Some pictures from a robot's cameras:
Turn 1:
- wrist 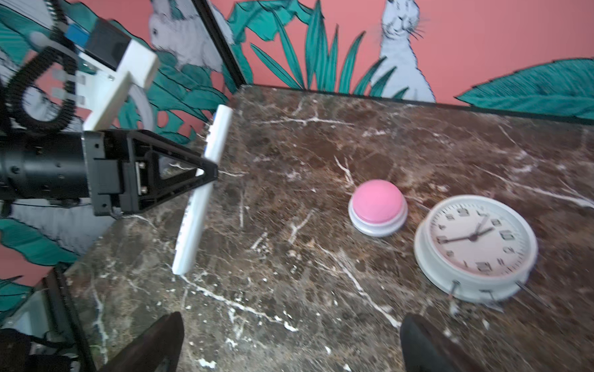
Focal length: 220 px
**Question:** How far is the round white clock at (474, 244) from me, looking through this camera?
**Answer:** 26.1 centimeters

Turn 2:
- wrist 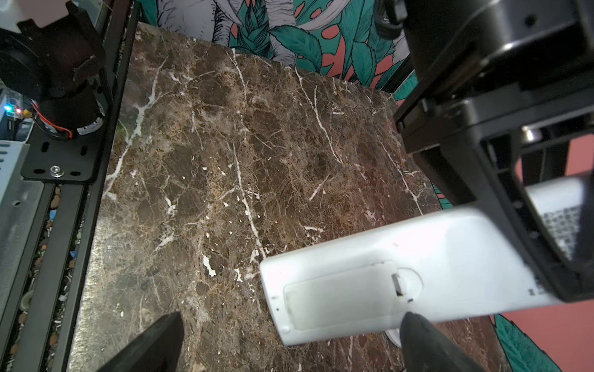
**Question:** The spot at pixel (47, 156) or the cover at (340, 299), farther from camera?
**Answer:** The spot at pixel (47, 156)

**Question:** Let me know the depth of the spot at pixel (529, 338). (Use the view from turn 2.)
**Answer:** 45.4 centimeters

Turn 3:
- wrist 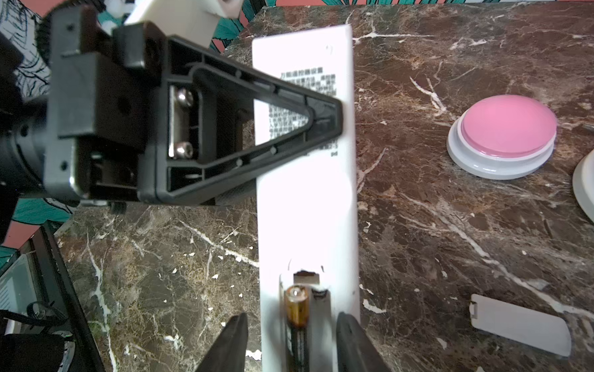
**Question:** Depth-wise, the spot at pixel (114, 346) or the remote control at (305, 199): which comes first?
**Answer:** The remote control at (305, 199)

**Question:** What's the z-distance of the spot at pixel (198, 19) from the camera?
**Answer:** 13.5 centimeters

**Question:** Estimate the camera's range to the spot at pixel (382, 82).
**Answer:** 35.6 centimeters

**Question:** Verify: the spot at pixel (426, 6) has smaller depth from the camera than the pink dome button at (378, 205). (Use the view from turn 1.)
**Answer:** No

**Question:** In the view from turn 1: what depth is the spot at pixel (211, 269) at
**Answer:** 40.2 centimeters

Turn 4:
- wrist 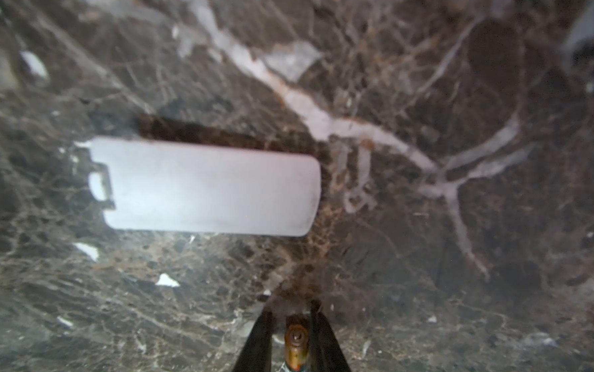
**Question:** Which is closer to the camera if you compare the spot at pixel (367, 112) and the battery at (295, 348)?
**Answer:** The spot at pixel (367, 112)

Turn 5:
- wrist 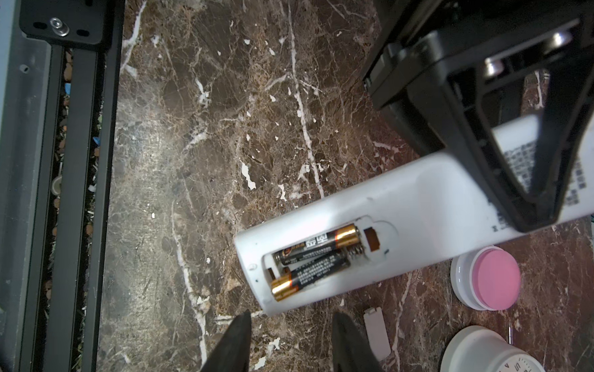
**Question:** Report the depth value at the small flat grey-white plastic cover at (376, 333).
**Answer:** 26.6 centimeters

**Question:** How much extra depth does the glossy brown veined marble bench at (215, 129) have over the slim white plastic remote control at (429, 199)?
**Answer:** 14.6 centimeters

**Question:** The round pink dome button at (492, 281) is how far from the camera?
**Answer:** 28.5 centimeters

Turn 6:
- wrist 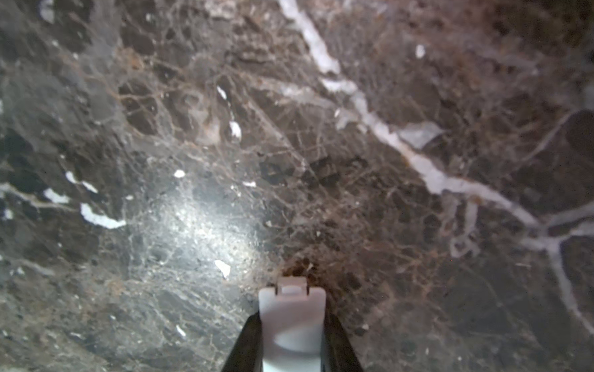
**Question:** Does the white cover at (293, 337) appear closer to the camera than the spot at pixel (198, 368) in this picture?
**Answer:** Yes

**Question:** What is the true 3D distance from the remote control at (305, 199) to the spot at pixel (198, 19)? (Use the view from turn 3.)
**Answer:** 11.9 centimeters

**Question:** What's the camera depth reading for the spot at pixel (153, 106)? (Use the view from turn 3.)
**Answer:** 9.2 centimeters

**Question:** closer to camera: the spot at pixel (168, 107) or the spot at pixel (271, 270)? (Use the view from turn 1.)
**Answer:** The spot at pixel (271, 270)

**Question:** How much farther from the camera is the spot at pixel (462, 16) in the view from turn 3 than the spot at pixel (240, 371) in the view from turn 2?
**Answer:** 10.4 centimeters

